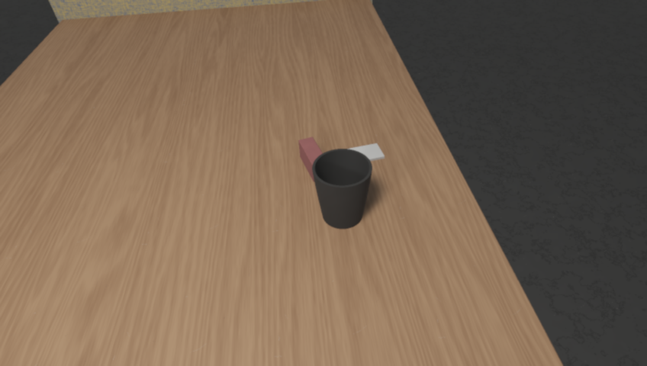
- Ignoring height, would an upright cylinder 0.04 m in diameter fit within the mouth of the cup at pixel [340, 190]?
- yep
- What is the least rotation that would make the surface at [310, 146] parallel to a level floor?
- 0 deg
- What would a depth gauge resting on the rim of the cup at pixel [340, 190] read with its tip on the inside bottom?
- 0.08 m
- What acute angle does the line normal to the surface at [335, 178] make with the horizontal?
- 7 deg
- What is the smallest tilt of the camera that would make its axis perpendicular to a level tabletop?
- 48 deg
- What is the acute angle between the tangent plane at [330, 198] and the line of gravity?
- 6 deg
